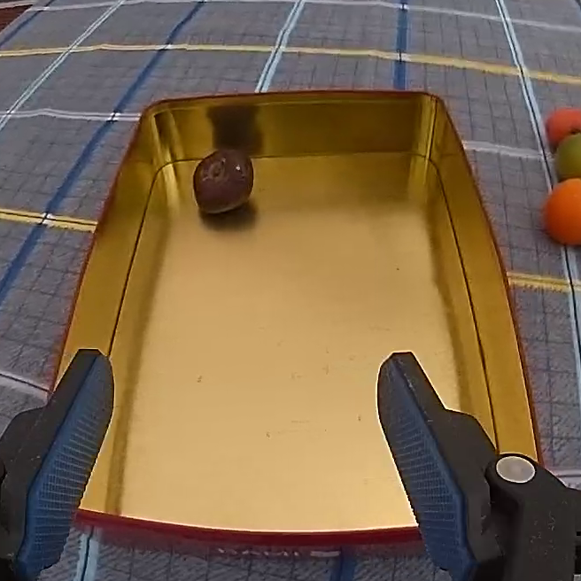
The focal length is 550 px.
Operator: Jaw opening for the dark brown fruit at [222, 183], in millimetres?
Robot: About 34 mm.
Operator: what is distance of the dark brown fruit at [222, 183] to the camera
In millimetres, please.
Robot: The camera is 304 mm from the dark brown fruit at [222, 183].
